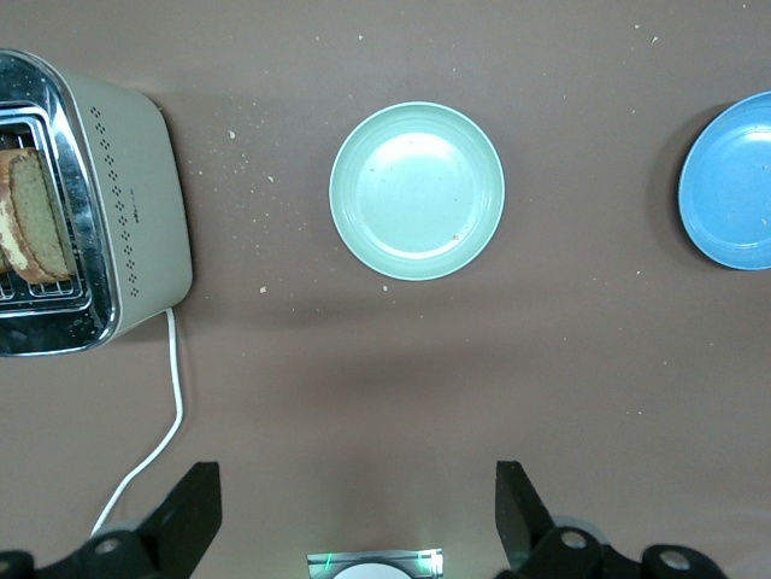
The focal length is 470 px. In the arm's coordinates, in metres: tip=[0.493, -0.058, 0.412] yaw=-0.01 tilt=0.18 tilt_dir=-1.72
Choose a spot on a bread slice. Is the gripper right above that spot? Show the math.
Bread slice: at (30, 244)
Going straight down, the gripper lands at: (388, 257)
Gap right in the picture ≈ -0.266 m
Gap up in the picture ≈ 0.053 m
Picture right, in the arm's axes = (cos(yaw), sin(yaw)) = (cos(-0.01), sin(-0.01)) = (1.000, -0.010)
Picture up, in the arm's axes = (-sin(yaw), cos(yaw)) = (0.010, 1.000)
Move = gap right * picture right + gap up * picture up = -0.266 * (1.000, -0.010) + 0.053 * (0.010, 1.000) = (-0.265, 0.056) m
Target = tip + move = (0.493, -0.058) + (-0.265, 0.056) = (0.228, -0.002) m
Distance to move = sqrt((-0.265)^2 + 0.056^2) = 0.271 m
Lined up (within 0.02 m)? 0.271 >= 0.02, so no
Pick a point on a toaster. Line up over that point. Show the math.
Toaster: at (100, 135)
Going straight down, the gripper lands at: (388, 257)
Gap right in the picture ≈ -0.239 m
Gap up in the picture ≈ 0.136 m
Picture right, in the arm's axes = (cos(yaw), sin(yaw)) = (cos(-0.01), sin(-0.01)) = (1.000, -0.010)
Picture up, in the arm's axes = (-sin(yaw), cos(yaw)) = (0.010, 1.000)
Move = gap right * picture right + gap up * picture up = -0.239 * (1.000, -0.010) + 0.136 * (0.010, 1.000) = (-0.238, 0.138) m
Target = tip + move = (0.493, -0.058) + (-0.238, 0.138) = (0.255, 0.080) m
Distance to move = sqrt((-0.238)^2 + 0.138^2) = 0.275 m
Lined up to begin with (within 0.02 m)? 0.275 >= 0.02, so no
